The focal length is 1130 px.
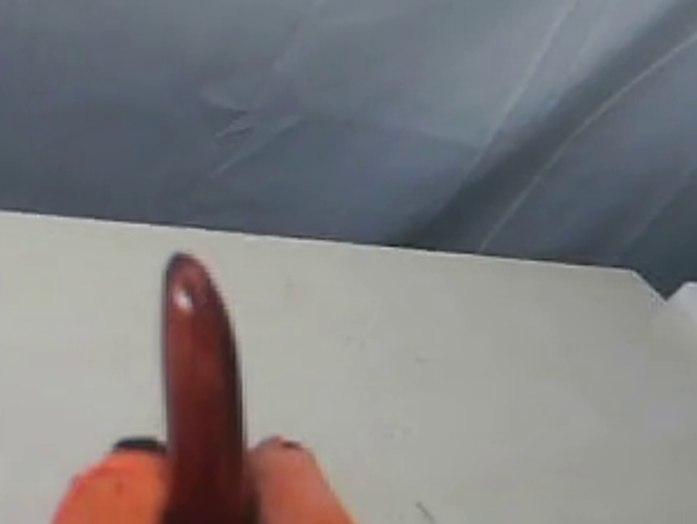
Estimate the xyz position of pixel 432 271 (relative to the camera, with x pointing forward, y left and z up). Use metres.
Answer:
(0.695, -0.050, -0.005)

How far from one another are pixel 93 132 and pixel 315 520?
1.860 ft

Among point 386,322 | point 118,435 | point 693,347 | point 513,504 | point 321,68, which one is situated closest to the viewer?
point 118,435

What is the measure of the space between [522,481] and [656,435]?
157 millimetres

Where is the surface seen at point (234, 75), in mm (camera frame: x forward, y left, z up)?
(666, 67, 111)

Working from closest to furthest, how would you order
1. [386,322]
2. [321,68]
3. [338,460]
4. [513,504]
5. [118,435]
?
[118,435] → [338,460] → [513,504] → [386,322] → [321,68]

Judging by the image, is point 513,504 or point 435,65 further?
point 435,65

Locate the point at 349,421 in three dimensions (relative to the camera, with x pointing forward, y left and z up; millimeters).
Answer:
(516, 0, -71)

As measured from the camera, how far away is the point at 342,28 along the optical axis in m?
0.686

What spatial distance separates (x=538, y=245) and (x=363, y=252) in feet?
1.254

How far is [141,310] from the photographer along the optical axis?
489mm

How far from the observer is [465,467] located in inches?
21.39

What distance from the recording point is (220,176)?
28.48 inches

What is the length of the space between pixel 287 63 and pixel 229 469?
0.595m

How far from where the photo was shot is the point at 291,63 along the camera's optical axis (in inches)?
26.91

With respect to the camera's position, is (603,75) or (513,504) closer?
(513,504)

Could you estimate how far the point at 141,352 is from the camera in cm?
46.6

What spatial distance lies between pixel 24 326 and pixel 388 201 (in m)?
0.444

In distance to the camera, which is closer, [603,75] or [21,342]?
[21,342]

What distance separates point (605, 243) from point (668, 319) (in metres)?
0.220

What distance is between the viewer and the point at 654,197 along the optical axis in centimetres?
105.6

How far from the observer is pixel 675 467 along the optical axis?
672 mm

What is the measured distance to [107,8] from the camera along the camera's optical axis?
581mm
